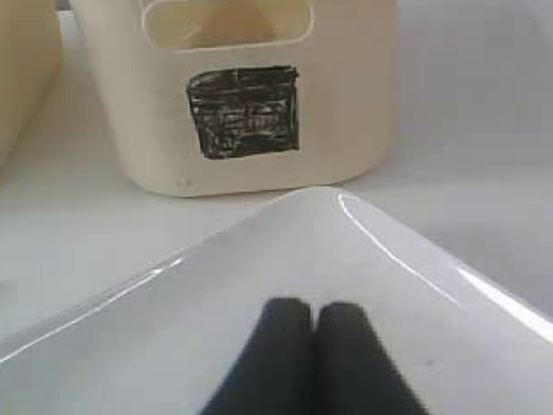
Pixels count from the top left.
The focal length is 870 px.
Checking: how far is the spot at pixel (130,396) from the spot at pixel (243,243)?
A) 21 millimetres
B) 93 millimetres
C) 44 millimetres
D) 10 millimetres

B) 93 millimetres

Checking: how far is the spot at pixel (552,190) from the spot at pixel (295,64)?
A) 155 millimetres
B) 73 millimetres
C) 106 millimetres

A) 155 millimetres

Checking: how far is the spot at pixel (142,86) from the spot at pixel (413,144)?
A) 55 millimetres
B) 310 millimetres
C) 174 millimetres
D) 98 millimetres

C) 174 millimetres

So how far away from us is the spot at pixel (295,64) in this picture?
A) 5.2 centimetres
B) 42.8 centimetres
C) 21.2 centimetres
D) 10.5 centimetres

B) 42.8 centimetres

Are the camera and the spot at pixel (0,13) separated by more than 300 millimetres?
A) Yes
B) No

A) Yes

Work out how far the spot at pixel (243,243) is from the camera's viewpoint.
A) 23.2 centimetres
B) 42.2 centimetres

B) 42.2 centimetres

